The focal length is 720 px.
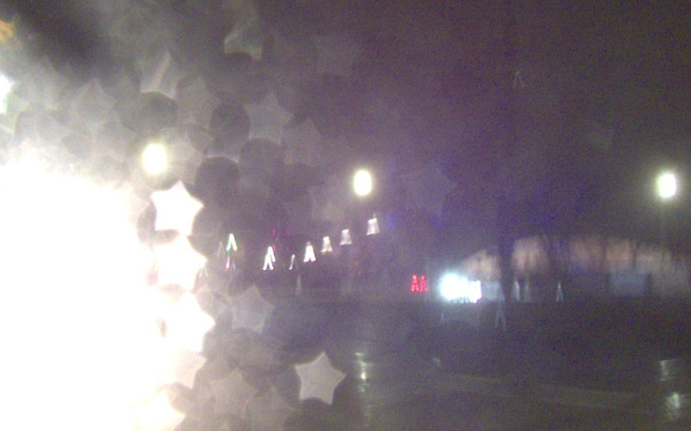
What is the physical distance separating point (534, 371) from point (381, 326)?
7.78m

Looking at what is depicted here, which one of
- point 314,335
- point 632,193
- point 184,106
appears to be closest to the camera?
point 184,106

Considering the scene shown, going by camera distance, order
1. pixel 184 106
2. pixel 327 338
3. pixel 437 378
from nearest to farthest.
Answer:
pixel 184 106 < pixel 437 378 < pixel 327 338

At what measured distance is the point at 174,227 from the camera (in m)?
44.4

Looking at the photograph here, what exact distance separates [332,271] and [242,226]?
12.5m

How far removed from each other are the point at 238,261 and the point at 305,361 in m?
58.0

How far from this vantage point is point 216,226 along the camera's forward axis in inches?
2704

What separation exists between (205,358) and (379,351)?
3.43 meters

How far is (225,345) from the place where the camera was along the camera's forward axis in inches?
560

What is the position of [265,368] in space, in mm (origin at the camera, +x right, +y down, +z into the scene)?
(-1251, 2293, 11039)

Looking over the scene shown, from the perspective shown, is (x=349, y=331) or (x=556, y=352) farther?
(x=349, y=331)

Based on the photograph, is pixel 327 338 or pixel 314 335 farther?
pixel 314 335

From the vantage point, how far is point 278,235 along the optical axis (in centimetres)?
6965

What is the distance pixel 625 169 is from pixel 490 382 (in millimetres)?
80420

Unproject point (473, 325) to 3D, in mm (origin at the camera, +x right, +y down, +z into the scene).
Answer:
(3109, 2696, 18873)

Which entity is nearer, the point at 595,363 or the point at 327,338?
the point at 595,363

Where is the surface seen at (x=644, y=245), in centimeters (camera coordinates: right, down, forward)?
(3208, 337, 8648)

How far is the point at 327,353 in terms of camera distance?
43.9 ft

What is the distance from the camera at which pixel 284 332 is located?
1757 cm

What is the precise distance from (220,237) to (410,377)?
197 feet

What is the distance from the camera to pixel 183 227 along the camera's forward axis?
44.2 m

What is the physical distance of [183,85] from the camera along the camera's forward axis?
2.22 meters

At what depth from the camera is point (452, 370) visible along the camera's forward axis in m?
11.4
